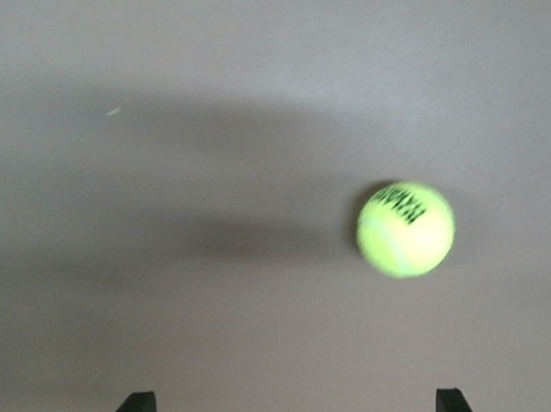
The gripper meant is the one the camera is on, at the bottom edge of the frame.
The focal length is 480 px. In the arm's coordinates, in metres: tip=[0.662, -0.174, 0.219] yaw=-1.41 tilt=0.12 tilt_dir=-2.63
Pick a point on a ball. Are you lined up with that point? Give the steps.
Ball: at (405, 230)
Spot straight below the gripper: (300, 240)
Gap right in the picture ≈ 0.070 m
Gap up in the picture ≈ 0.021 m
Picture right, in the arm's axes = (cos(yaw), sin(yaw)) = (cos(-1.41), sin(-1.41)) = (0.160, -0.987)
Picture up, in the arm's axes = (-sin(yaw), cos(yaw)) = (0.987, 0.160)
Move = gap right × picture right + gap up × picture up = 0.070 × (0.160, -0.987) + 0.021 × (0.987, 0.160) = (0.032, -0.066) m
Target = tip + move = (0.662, -0.174) + (0.032, -0.066) = (0.694, -0.240) m
Distance to move = √(0.032² + (-0.066)²) = 0.073 m
Lined up (within 0.02 m)? 0.073 ≥ 0.02, so no
